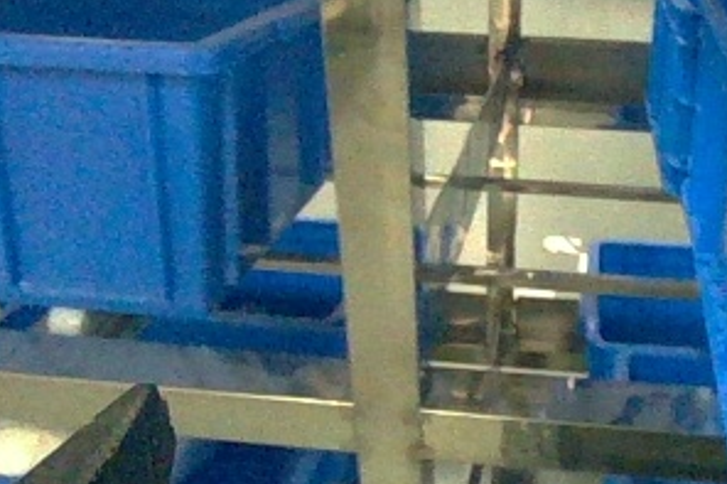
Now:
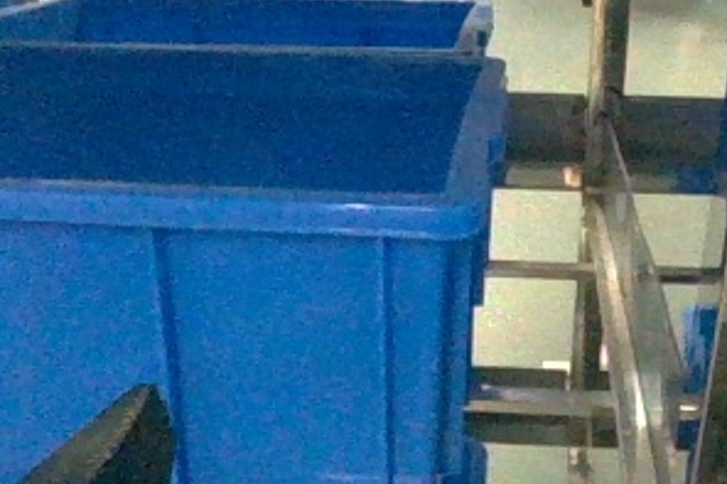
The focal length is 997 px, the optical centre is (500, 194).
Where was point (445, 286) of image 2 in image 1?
[201, 115]
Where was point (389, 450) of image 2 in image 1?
[165, 249]
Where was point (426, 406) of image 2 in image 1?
[193, 213]
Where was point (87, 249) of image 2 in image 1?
out of view
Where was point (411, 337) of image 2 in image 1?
[178, 159]
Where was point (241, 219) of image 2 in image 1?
[38, 57]
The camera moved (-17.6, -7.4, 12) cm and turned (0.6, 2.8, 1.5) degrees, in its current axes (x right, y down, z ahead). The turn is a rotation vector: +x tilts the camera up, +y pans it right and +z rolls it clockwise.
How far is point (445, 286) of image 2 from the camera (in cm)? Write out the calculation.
Match in image 1: (201, 115)
Lens distortion: small
Corrected for the turn = (201, 115) rotated by (-0.6, -2.8, -1.5) degrees = (145, 133)
Shift in x = 145 - 445 = -300 px
Pixels from centre = 145 - 500 = -355 px
Depth = (focal length · move right - pixels from centre · move ahead) / shift = (997 · (-17.6) - (-355) · 12) / (-300) = (-17547.2 - (-4260)) / (-300) = -13287.2 / (-300) = 44.3 cm
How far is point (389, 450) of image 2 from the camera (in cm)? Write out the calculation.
Match in image 1: (165, 249)
Lens distortion: small
Corrected for the turn = (165, 249) rotated by (-0.6, -2.8, -1.5) degrees = (111, 270)
Shift in x = 111 - 389 = -278 px
Pixels from centre = 111 - 500 = -389 px
Depth = (focal length · move right - pixels from centre · move ahead) / shift = (997 · (-17.6) - (-389) · 12) / (-278) = (-17547.2 - (-4668)) / (-278) = -12879.2 / (-278) = 46.3 cm
